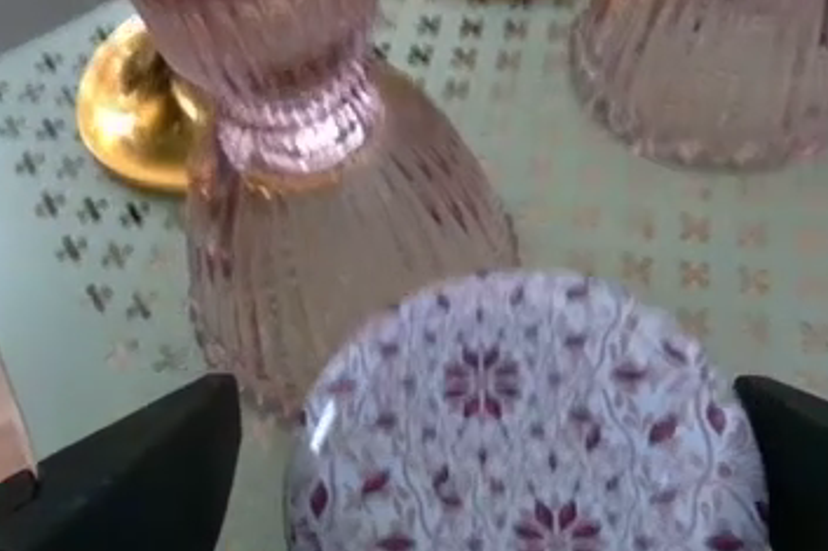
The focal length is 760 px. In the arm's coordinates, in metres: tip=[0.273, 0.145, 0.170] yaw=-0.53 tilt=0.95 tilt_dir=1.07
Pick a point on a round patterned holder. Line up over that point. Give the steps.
Round patterned holder: pixel (524, 512)
Where the gripper would land: (489, 407)
Offset right in the image ≈ 0.003 m
Offset up in the image ≈ -0.019 m
Image right, in the arm's axes = (cos(yaw), sin(yaw)) = (cos(-0.53), sin(-0.53)) = (0.863, -0.506)
Image up, in the arm's axes = (-sin(yaw), cos(yaw)) = (0.506, 0.863)
Move = offset right * image right + offset up * image up = 0.003 * (0.863, -0.506) + (-0.019) * (0.506, 0.863) = (-0.007, -0.018) m
Target = tip + move = (0.273, 0.145) + (-0.007, -0.018) = (0.266, 0.127) m
Length of the move = sqrt((-0.007)^2 + (-0.018)^2) = 0.019 m
Lined up before the move (within 0.02 m)? 0.019 < 0.02, so yes
